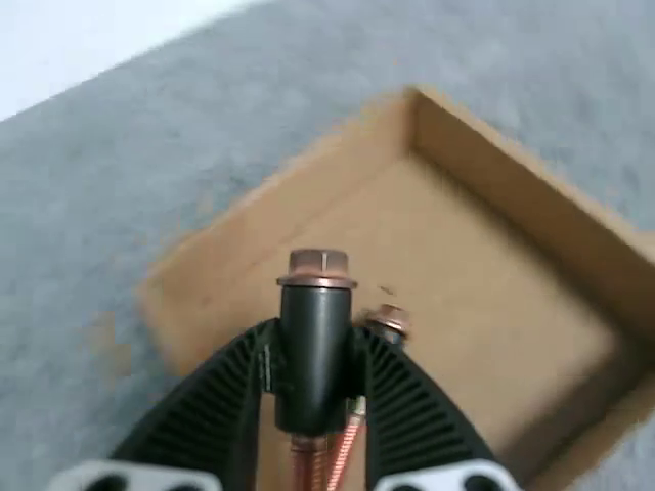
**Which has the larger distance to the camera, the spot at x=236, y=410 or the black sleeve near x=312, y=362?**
black sleeve near x=312, y=362

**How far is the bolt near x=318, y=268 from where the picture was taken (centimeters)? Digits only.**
11.9

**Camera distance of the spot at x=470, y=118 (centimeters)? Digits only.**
19.1

